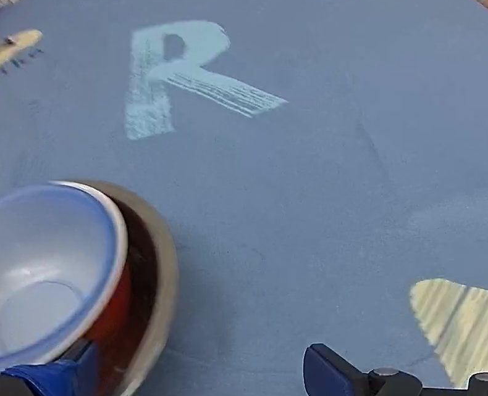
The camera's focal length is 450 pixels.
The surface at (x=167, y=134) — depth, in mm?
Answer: 323 millimetres.
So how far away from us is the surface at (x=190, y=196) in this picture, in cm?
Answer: 27.4 centimetres.
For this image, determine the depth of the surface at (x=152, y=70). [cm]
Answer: 39.5 centimetres.
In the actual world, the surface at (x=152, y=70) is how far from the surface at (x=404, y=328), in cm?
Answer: 30.6 centimetres.
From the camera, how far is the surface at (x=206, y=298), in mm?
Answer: 223 millimetres.
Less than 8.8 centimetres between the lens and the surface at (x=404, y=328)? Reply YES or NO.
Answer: NO.
